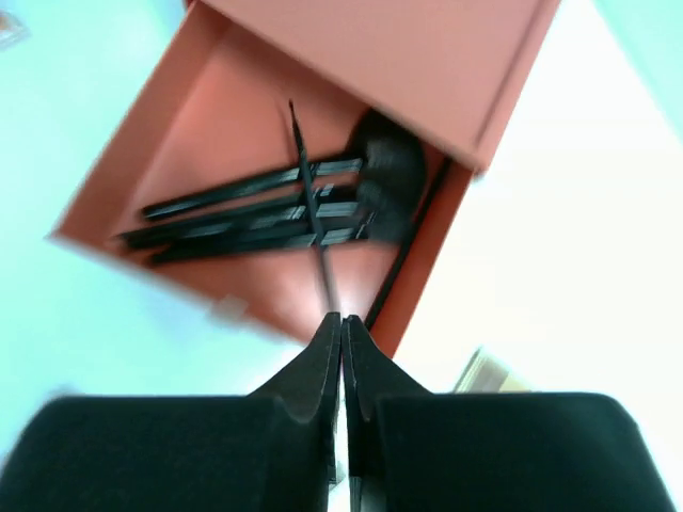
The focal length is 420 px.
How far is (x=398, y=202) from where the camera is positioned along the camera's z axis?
27.8 centimetres

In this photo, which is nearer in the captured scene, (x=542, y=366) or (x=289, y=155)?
(x=289, y=155)

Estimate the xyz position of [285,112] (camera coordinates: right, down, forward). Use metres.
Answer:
(-0.043, -0.100, 0.281)

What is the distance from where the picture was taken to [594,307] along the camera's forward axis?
1.342 feet

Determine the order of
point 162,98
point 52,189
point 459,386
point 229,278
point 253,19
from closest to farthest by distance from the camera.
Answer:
point 253,19
point 162,98
point 229,278
point 52,189
point 459,386

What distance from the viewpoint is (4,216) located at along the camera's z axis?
307 mm

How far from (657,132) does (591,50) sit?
0.115 m

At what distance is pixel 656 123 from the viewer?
0.452 meters

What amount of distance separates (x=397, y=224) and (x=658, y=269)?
329mm

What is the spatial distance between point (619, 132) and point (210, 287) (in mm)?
439

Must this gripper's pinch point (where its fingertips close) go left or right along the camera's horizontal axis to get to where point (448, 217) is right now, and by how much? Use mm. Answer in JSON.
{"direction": "right", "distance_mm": 62}

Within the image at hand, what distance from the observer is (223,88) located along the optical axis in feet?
0.899

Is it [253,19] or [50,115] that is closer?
[253,19]

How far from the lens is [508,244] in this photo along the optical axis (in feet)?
1.299

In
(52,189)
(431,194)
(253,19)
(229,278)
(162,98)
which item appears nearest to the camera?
(253,19)

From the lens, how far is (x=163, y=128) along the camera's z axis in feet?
0.843

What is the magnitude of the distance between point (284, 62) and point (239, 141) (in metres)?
0.062

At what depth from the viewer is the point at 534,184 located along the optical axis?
1.344 feet

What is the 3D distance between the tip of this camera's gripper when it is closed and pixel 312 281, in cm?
13.2

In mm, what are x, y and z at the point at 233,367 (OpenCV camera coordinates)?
(-91, 84, 330)

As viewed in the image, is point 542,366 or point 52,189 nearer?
point 52,189

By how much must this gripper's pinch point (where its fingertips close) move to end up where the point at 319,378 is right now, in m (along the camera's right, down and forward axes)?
(-0.003, 0.003, -0.061)

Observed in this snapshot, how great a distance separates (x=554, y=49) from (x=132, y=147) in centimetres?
42.1

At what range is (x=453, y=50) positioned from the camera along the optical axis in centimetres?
23.9

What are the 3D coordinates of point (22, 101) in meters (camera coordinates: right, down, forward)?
(-0.251, -0.122, 0.319)

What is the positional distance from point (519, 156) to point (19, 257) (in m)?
0.434

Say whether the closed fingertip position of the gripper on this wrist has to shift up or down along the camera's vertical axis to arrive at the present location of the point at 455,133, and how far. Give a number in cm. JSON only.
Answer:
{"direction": "up", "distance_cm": 9.2}
